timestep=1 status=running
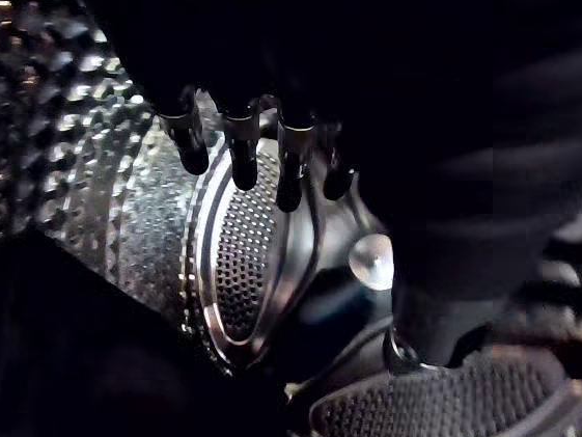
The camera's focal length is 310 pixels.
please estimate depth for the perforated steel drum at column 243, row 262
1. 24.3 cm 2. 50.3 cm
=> 2
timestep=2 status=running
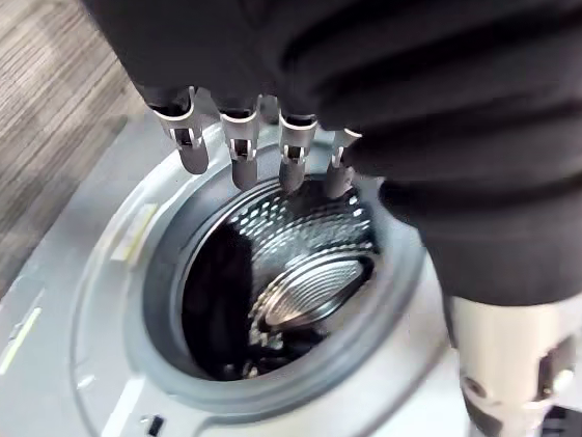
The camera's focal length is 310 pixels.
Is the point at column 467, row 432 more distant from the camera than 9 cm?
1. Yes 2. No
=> 1
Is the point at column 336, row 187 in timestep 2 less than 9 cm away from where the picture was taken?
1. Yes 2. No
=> 2
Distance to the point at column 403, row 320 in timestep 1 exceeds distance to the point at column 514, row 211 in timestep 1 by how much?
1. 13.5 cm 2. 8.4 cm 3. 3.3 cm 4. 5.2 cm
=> 3
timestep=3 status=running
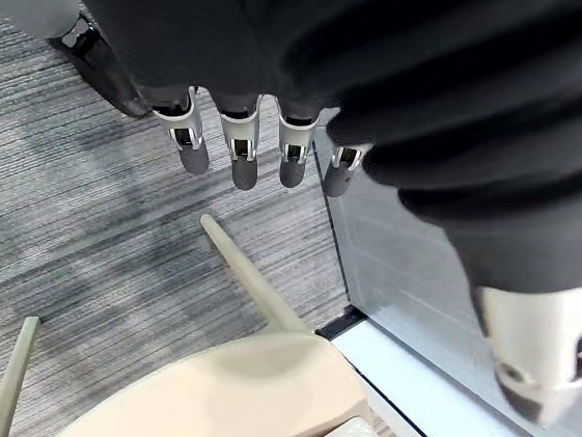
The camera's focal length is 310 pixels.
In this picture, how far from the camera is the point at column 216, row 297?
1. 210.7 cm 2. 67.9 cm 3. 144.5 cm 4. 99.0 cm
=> 2
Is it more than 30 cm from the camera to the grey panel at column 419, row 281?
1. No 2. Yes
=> 2
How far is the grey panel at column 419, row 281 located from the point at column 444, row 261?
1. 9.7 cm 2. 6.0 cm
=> 1
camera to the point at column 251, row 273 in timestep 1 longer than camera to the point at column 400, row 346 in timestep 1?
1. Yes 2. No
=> 1
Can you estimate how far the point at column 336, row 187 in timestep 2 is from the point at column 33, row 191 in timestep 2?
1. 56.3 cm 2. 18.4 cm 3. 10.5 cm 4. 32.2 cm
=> 1
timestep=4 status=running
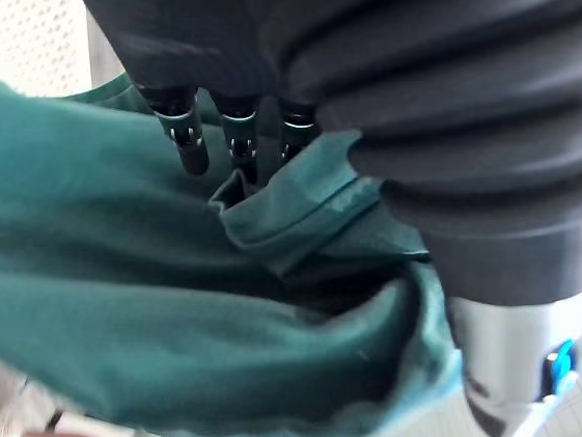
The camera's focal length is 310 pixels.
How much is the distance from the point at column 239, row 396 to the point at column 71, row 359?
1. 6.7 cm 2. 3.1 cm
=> 1
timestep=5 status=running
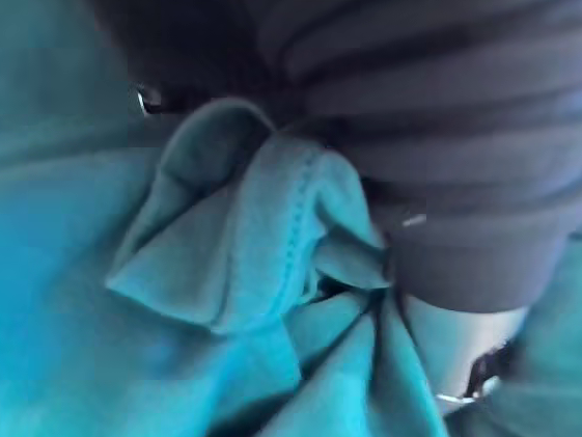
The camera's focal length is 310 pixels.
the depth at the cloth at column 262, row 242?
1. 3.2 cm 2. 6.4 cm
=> 2
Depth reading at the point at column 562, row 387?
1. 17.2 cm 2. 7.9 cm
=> 2
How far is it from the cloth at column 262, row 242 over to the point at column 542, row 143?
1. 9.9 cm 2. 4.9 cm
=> 1
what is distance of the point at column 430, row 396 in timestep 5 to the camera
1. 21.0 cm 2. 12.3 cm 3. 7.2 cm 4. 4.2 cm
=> 3
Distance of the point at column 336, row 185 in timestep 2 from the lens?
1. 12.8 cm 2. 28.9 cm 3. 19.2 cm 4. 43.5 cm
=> 3
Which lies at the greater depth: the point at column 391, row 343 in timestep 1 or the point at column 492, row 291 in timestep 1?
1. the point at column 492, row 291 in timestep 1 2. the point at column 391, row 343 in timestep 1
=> 2
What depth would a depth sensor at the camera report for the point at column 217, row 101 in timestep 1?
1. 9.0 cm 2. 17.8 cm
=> 1
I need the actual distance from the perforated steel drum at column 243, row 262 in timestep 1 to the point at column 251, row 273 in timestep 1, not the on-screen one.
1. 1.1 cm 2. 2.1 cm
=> 2
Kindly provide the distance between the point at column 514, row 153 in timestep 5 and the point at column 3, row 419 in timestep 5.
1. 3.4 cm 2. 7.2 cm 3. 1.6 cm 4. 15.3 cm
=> 4
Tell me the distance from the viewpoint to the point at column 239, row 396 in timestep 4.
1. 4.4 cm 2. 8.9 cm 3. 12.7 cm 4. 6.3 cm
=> 3
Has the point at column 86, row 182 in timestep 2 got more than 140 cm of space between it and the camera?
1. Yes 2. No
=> 2
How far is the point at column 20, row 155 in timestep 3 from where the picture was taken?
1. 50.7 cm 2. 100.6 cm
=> 1
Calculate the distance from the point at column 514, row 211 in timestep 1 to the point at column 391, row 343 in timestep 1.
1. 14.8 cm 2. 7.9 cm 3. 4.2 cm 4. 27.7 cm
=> 2
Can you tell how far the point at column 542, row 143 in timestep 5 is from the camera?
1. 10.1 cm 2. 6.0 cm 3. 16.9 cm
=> 1
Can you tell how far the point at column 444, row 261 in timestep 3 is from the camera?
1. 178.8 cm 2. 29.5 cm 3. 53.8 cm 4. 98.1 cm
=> 3
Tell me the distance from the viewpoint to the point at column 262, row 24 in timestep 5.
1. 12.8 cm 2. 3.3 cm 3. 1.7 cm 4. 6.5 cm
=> 4
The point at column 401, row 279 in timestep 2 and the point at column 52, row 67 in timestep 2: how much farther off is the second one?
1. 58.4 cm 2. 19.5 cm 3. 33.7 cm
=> 3
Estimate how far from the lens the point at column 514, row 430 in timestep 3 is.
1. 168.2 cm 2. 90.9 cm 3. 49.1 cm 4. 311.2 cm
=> 3
